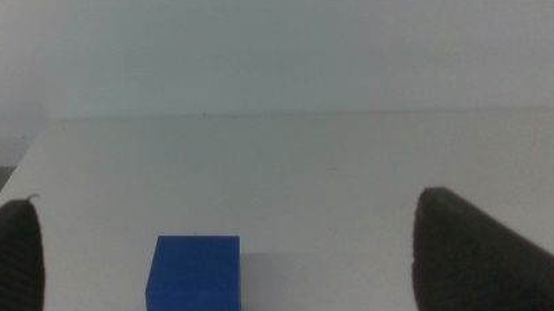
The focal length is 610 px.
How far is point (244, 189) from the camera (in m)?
0.524
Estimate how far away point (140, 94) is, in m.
0.658
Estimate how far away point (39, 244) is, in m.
0.118
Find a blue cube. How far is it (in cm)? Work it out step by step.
Position in the image: (196, 275)
Opposite edges: (148, 280), (240, 280)
Size in the image = 240 - 148 = 92 px
Actual size ≈ 5.2 cm
Distance from the camera = focal length × actual size / size in the image = 610 × 5.2 / 92 = 34.5 cm
